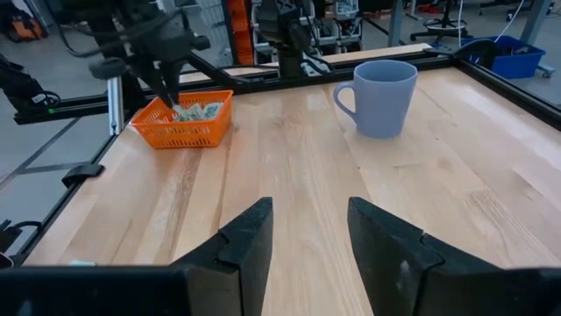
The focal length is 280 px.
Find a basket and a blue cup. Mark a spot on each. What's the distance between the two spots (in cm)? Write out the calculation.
Basket: pixel (166, 134), depth ≈ 46.9 cm
Blue cup: pixel (382, 84), depth ≈ 38.1 cm
Difference across the image ≈ 33.1 cm
Depth difference = 46.9 - 38.1 = 8.8 cm
Total distance = sqrt(difference across the image^2 + depth difference^2) = sqrt(33.1^2 + 8.8^2) = 34.2 cm
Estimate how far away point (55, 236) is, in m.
0.36
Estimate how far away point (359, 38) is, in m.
2.12
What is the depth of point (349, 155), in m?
0.42
